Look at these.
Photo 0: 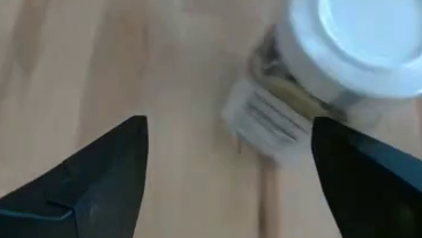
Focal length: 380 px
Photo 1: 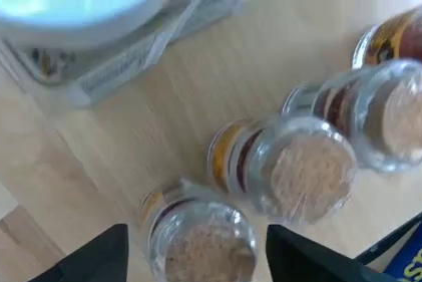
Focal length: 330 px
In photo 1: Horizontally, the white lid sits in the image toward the left.
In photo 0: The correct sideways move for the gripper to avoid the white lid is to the left.
